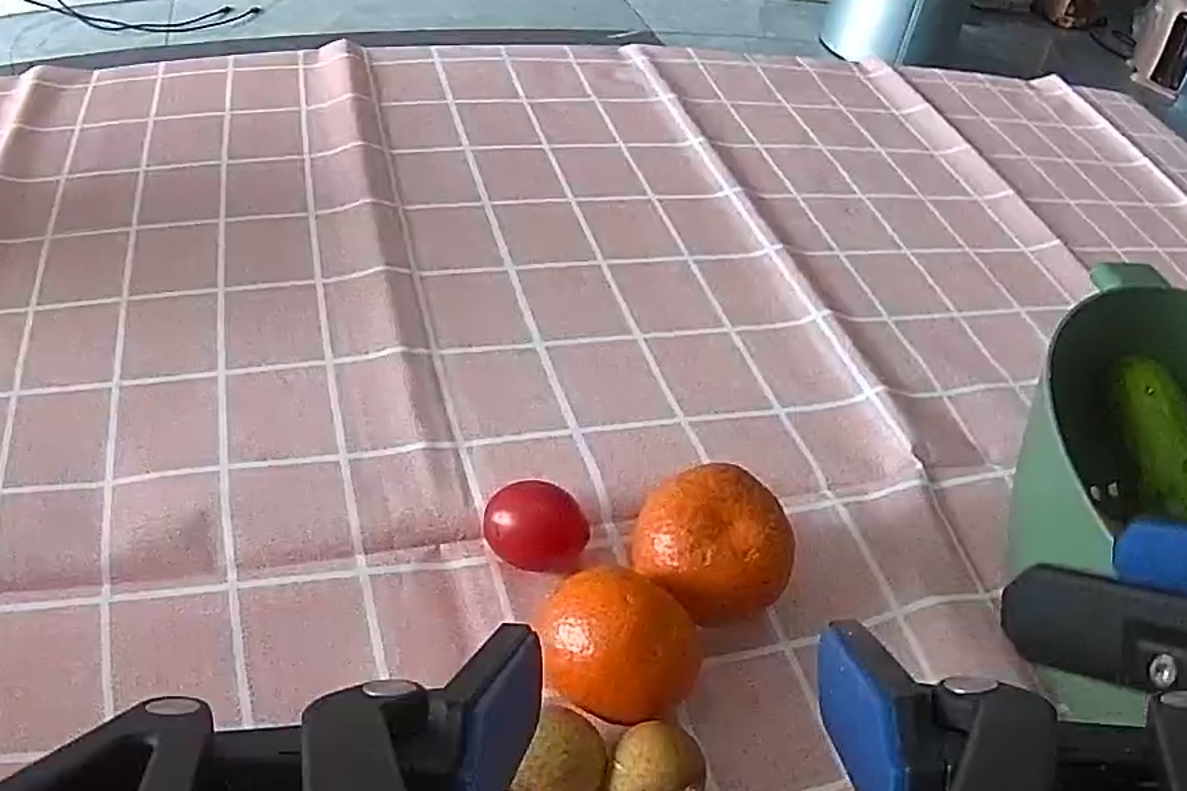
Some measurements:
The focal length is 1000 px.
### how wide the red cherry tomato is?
1.2 in

